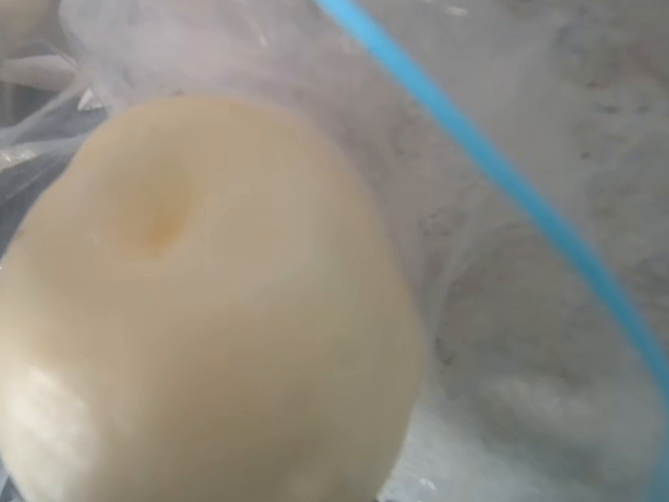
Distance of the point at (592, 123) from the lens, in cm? 8.6
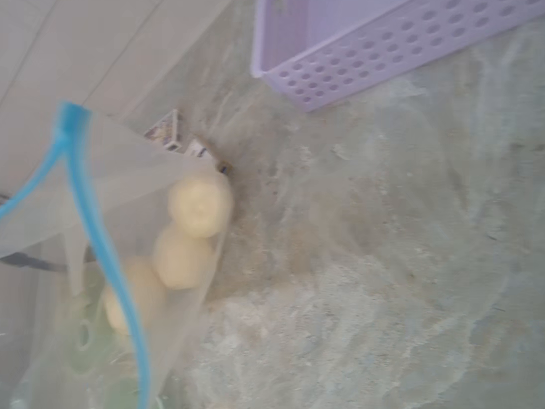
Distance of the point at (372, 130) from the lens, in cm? 35.1
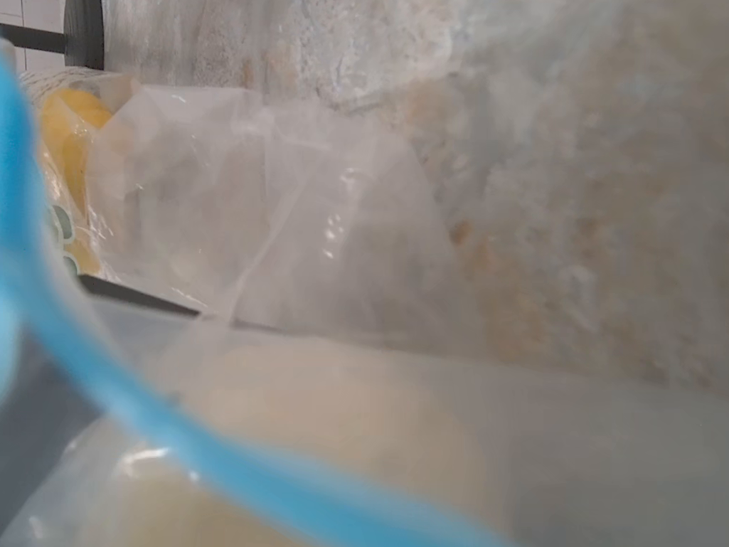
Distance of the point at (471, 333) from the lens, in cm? 10.7
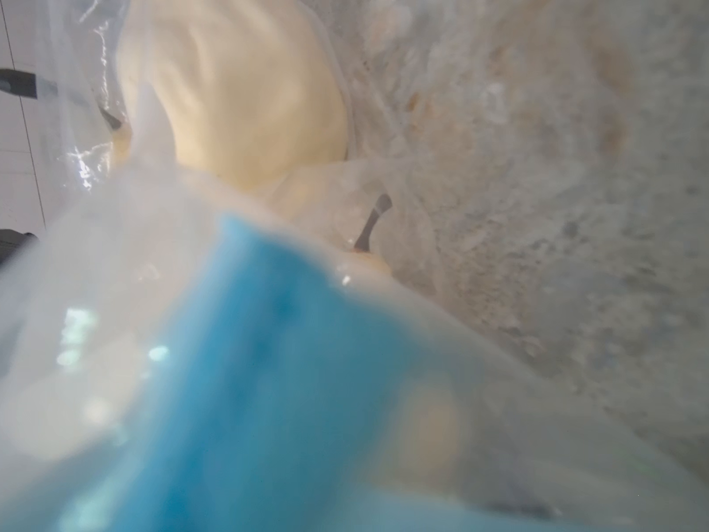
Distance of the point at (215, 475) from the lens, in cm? 6.8
